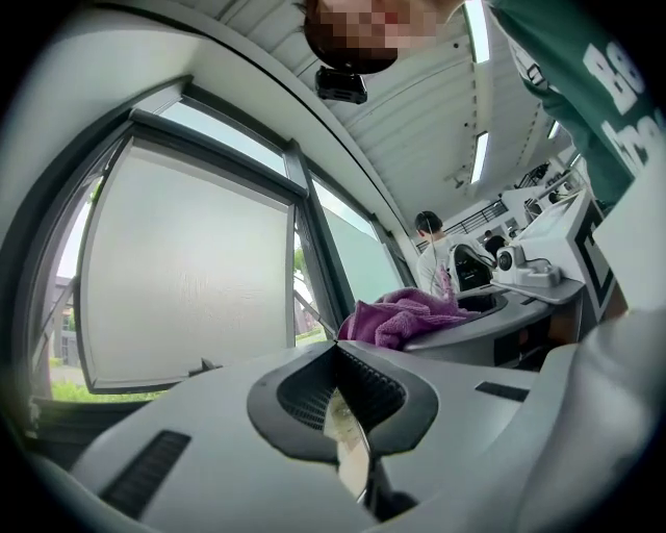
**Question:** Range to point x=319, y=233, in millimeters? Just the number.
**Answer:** 682

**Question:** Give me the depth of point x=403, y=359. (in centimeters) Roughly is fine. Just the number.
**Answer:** 7

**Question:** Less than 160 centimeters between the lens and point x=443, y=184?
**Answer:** No

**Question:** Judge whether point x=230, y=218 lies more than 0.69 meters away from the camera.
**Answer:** No

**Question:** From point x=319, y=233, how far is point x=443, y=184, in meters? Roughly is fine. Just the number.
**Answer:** 3.02

